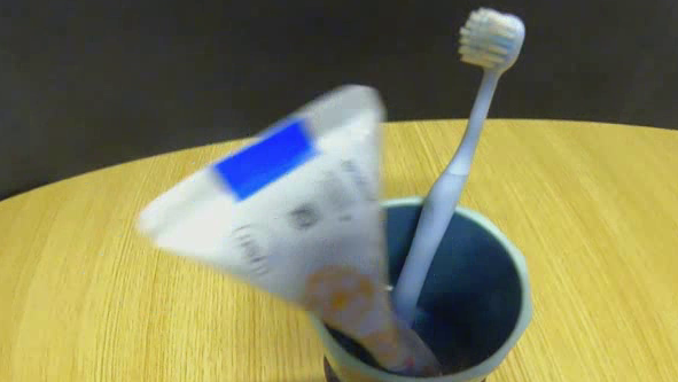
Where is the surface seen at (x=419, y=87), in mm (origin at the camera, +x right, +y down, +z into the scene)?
(80, -127, 372)

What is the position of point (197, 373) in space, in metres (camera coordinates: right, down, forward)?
(-0.119, 0.154, 0.242)

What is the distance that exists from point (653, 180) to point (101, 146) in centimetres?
70.7

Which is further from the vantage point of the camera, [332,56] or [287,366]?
[332,56]

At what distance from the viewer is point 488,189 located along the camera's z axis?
0.360m

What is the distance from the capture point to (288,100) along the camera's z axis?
1.231ft

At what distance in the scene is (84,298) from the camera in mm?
303

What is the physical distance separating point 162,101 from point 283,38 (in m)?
0.148

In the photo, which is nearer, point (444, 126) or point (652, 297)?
point (652, 297)

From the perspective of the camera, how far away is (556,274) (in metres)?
0.278

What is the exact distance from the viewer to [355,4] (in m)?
0.289

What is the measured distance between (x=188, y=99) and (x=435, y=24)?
0.838ft

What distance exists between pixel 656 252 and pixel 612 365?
16.8cm

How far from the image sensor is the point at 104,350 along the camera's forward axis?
0.850 feet

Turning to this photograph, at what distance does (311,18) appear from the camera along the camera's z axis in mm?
301

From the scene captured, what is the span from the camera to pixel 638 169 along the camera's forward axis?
1.238 feet
